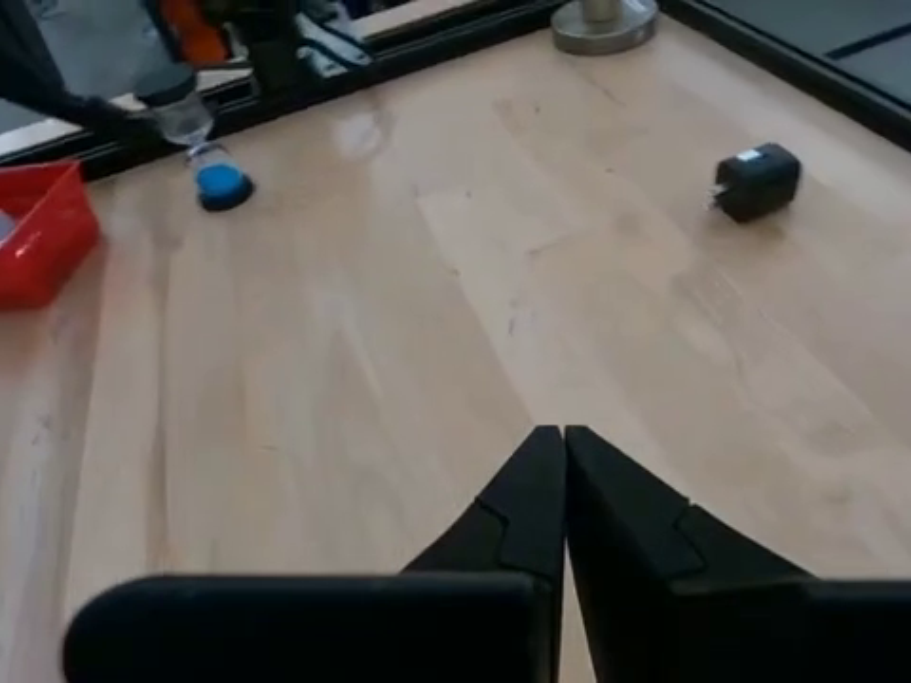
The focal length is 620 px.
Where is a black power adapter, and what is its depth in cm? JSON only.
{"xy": [760, 171], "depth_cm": 35.6}
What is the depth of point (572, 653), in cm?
23.2
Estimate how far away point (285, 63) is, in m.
0.561
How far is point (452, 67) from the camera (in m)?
0.594
